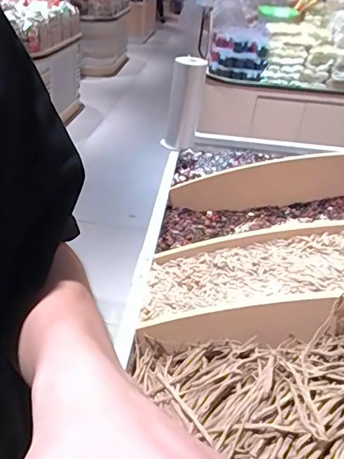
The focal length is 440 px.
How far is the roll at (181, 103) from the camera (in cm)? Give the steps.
Opposite edges: (192, 56), (176, 150)
Real size ≈ 27.3 cm
Apparent size = √((192 − 176)² + (150 − 56)²) = 95 px
Distance = focal length × real size ÷ apparent size = 440 × 27.3 ÷ 95 = 126.4 cm
